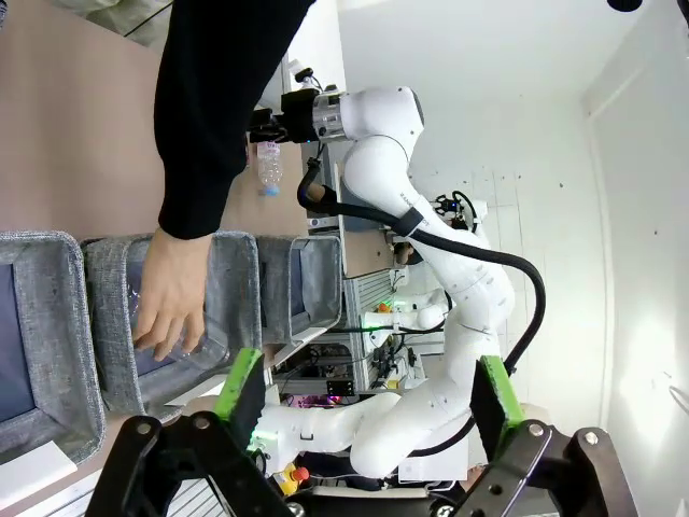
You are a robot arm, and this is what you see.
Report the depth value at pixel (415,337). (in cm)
304.8 centimetres.
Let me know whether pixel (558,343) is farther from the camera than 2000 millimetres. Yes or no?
Yes.
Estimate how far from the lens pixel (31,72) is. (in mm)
316 millimetres.
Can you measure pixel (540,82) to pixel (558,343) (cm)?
231.7 centimetres.
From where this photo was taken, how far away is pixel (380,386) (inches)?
85.3 inches.
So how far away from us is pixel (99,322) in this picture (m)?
0.377 metres.
